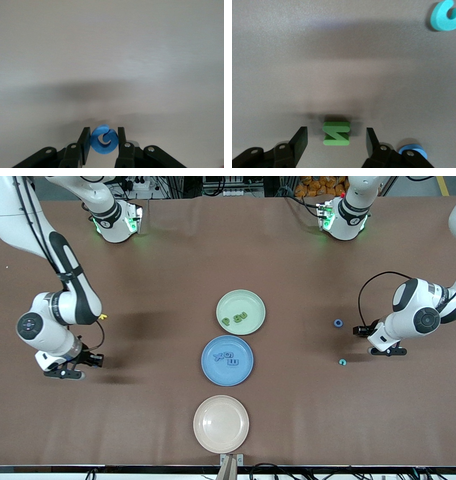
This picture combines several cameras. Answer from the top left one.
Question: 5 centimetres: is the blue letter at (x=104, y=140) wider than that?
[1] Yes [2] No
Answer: 2

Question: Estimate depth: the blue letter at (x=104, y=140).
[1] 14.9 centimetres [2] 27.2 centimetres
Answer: 1

